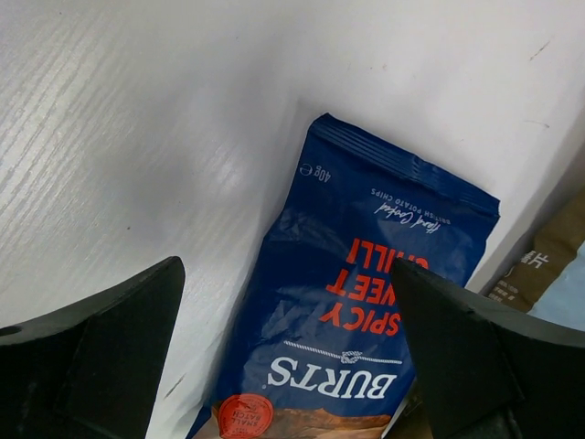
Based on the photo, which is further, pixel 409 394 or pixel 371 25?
pixel 409 394

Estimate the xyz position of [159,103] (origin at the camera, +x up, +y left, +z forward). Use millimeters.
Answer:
(49, 55, 146)

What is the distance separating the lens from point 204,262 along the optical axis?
0.173 m

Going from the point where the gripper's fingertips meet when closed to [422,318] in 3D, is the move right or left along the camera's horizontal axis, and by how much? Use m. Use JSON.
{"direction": "right", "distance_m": 0.044}

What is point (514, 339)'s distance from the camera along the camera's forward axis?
70 mm

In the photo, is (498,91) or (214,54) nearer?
(214,54)

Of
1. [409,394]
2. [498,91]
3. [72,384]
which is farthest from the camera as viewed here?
[409,394]

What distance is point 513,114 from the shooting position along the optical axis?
21.2 cm

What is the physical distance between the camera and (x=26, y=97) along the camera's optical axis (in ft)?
0.427

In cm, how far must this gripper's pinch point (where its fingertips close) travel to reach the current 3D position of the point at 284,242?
2.1

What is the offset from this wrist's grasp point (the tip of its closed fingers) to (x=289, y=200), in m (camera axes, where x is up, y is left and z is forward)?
(0.029, 0.000, 0.014)

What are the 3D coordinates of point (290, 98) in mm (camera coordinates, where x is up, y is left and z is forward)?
(57, 2, 163)

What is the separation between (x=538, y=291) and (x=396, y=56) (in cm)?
16.4

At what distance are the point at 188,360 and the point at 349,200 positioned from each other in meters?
0.117

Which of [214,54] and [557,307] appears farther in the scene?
[557,307]

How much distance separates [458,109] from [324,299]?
12.9 cm

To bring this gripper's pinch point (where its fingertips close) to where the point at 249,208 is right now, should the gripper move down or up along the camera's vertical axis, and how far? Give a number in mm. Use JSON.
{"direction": "up", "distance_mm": 26}

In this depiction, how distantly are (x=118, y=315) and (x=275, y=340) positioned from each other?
9.6 cm

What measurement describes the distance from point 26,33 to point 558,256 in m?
0.287

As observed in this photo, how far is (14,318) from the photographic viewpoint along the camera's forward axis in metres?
0.151

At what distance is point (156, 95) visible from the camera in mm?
145

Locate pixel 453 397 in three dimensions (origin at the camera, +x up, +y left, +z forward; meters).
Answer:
(-0.047, -0.043, 0.096)

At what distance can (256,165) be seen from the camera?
167mm

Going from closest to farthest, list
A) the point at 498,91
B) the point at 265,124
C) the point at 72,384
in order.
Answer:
the point at 72,384, the point at 265,124, the point at 498,91

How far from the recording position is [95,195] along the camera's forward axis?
148mm

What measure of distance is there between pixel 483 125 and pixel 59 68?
0.212 meters

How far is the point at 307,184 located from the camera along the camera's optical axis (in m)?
0.160
